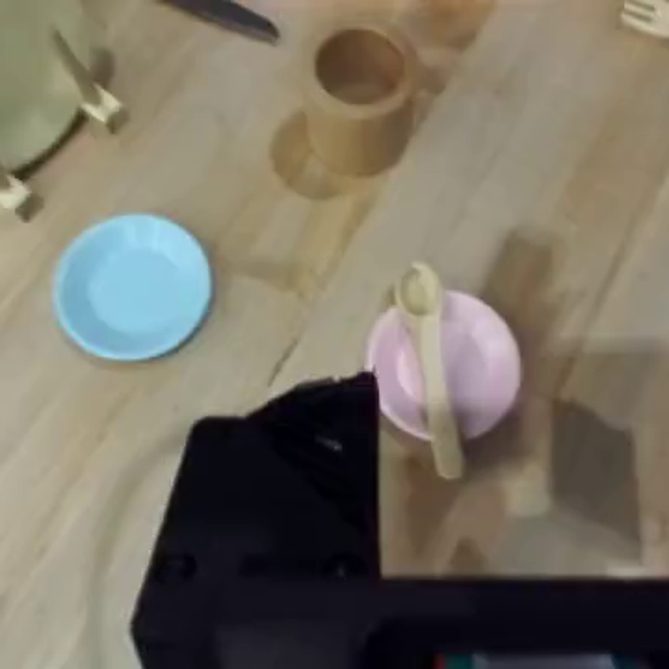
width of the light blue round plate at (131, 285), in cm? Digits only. 8.1
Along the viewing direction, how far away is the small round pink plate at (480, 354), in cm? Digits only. 35.2
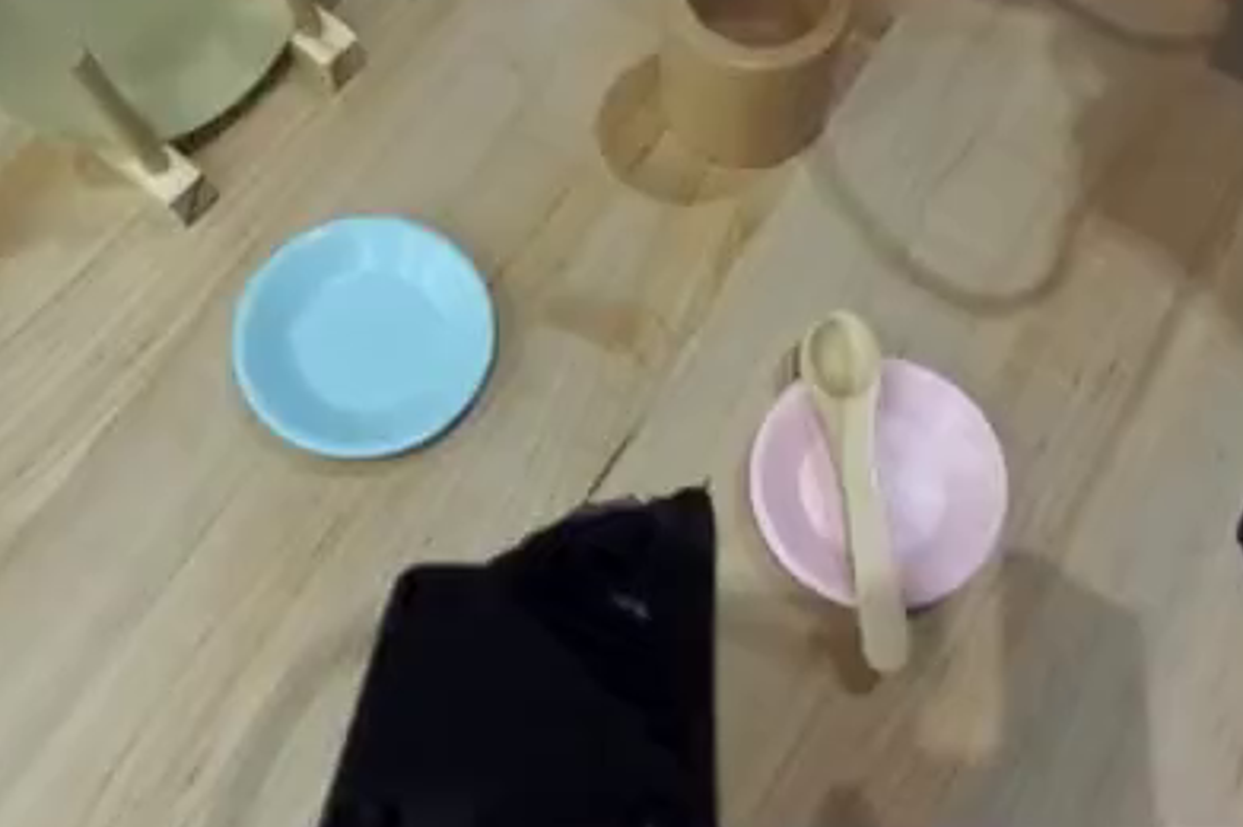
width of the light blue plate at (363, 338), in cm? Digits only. 7.9
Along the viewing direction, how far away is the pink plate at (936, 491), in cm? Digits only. 35.7
